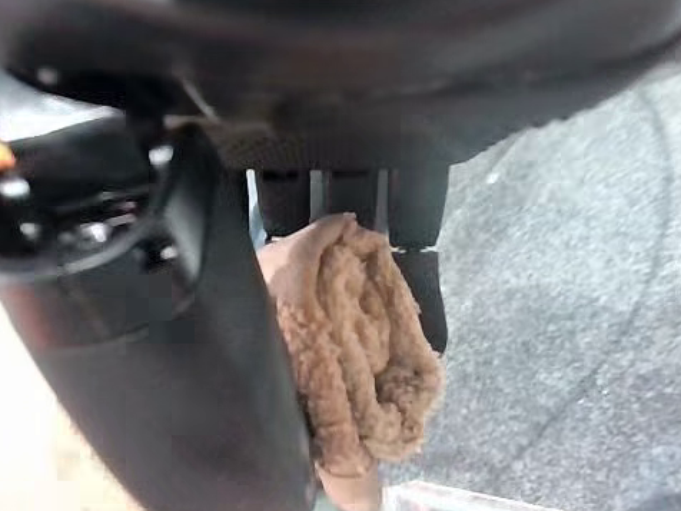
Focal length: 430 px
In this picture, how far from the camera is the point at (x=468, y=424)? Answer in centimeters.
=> approximately 48.5 centimeters
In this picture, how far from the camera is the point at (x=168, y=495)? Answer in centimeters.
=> approximately 7.9 centimeters
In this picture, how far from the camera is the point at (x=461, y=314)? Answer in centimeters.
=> approximately 52.2 centimeters
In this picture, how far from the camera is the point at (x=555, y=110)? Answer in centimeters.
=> approximately 6.7 centimeters
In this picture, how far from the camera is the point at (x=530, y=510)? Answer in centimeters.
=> approximately 43.1 centimeters
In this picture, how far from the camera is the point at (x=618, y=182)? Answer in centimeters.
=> approximately 46.6 centimeters
